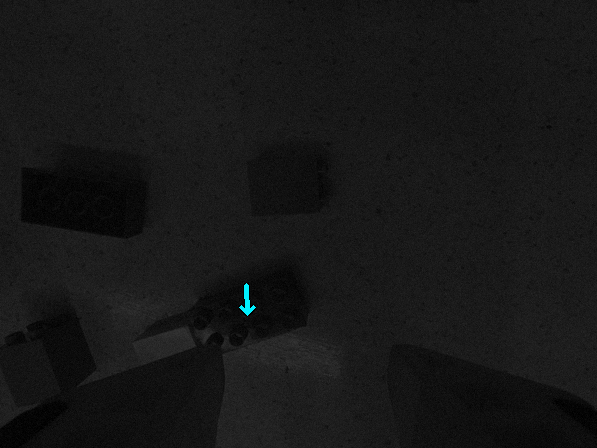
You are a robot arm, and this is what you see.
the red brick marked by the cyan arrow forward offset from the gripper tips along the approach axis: 0.10 metres.
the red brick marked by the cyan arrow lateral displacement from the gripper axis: Left by 0.03 metres.
